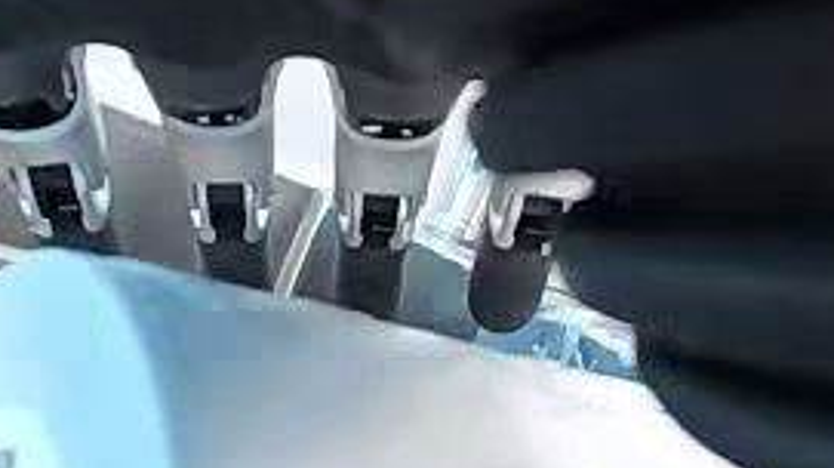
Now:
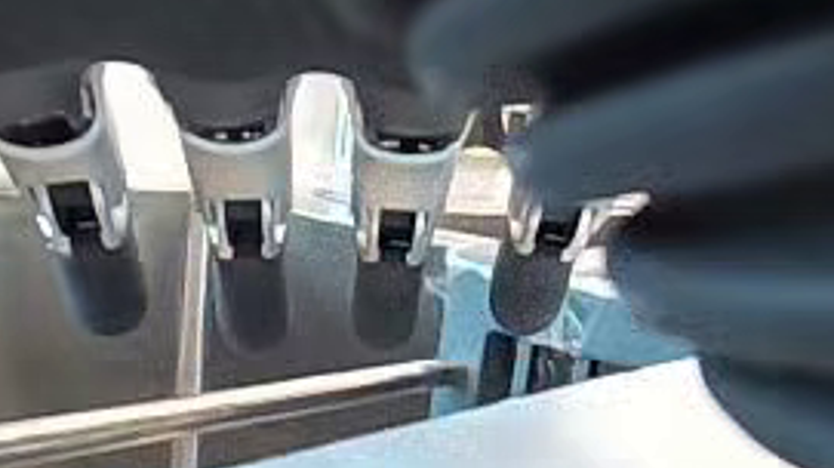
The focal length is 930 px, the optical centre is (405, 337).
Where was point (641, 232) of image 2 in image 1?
on the gripper
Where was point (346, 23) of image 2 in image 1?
on the gripper
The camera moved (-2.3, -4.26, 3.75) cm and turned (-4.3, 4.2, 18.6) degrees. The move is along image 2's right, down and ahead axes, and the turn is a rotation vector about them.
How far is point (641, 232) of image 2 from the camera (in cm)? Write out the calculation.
Match in image 1: it moves with the camera, so can't triangulate
Depth by eye ≈ 7.1 cm
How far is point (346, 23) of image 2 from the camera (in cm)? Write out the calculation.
Match in image 1: it moves with the camera, so can't triangulate
Depth by eye ≈ 7.6 cm
